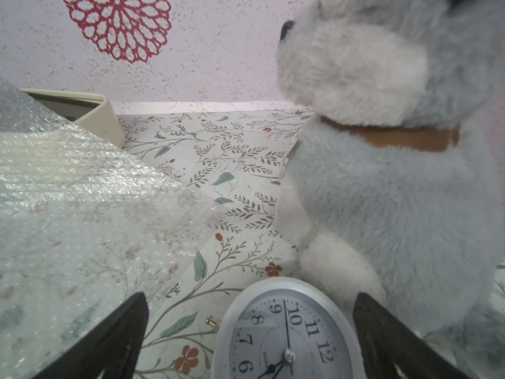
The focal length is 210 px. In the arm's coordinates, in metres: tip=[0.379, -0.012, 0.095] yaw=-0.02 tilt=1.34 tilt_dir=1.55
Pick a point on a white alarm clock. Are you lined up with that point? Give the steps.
White alarm clock: pixel (286, 334)
Spot straight below the gripper: (253, 342)
Offset right in the picture ≈ 0.020 m
Offset up in the picture ≈ 0.004 m
Picture right, in the arm's axes = (cos(yaw), sin(yaw)) = (cos(-0.02), sin(-0.02)) = (1.000, -0.020)
Picture up, in the arm's axes = (-sin(yaw), cos(yaw)) = (0.020, 1.000)
Move = offset right · picture right + offset up · picture up = 0.020 · (1.000, -0.020) + 0.004 · (0.020, 1.000) = (0.020, 0.004) m
Goal = tip + move = (0.379, -0.012) + (0.020, 0.004) = (0.399, -0.008) m
Distance to move = √(0.020² + 0.004²) = 0.02040 m
Lined up (within 0.02 m)? 0.02040 ≥ 0.02, so no
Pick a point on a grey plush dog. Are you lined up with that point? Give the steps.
Grey plush dog: pixel (391, 213)
Spot straight below the gripper: (253, 342)
Offset right in the picture ≈ 0.075 m
Offset up in the picture ≈ 0.039 m
Picture right, in the arm's axes = (cos(yaw), sin(yaw)) = (cos(-0.02), sin(-0.02)) = (1.000, -0.020)
Picture up, in the arm's axes = (-sin(yaw), cos(yaw)) = (0.020, 1.000)
Move = offset right · picture right + offset up · picture up = 0.075 · (1.000, -0.020) + 0.039 · (0.020, 1.000) = (0.076, 0.037) m
Goal = tip + move = (0.379, -0.012) + (0.076, 0.037) = (0.455, 0.025) m
Distance to move = √(0.076² + 0.037²) = 0.085 m
Lined up (within 0.02 m)? 0.085 ≥ 0.02, so no
